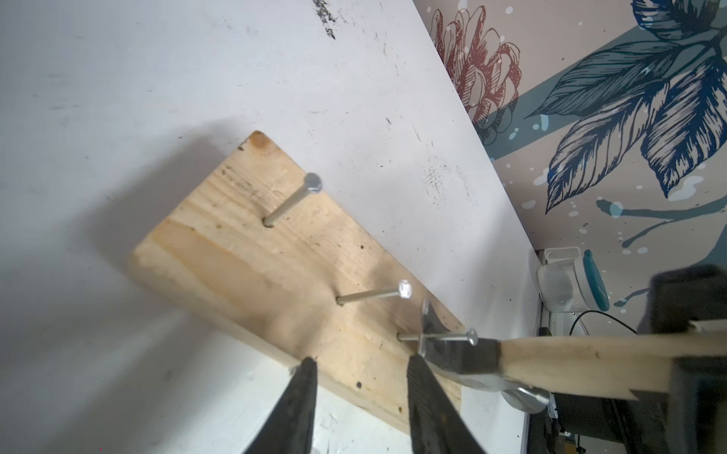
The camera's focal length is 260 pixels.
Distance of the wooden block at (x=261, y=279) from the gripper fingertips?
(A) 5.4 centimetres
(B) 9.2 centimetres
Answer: (A)
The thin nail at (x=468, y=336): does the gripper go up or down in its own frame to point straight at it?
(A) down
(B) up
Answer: (A)
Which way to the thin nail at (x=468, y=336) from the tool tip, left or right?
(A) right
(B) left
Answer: (A)
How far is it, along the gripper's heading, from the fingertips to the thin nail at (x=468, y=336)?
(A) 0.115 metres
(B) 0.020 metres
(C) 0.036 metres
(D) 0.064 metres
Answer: (C)
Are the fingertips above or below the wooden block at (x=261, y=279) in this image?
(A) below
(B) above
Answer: (A)
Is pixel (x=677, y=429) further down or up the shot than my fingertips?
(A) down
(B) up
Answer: (A)
